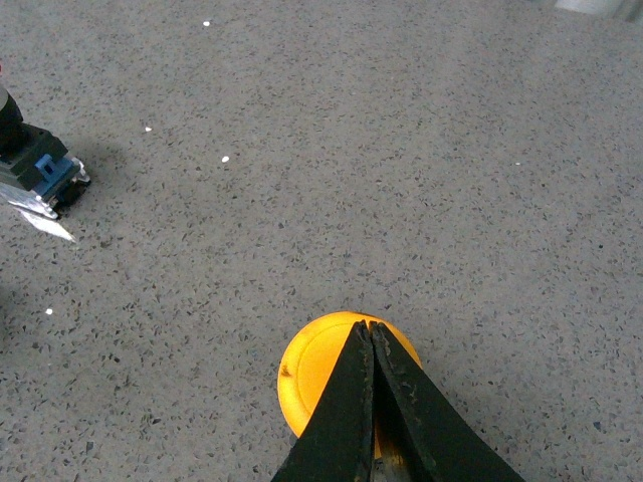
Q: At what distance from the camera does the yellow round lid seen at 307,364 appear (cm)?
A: 10.2
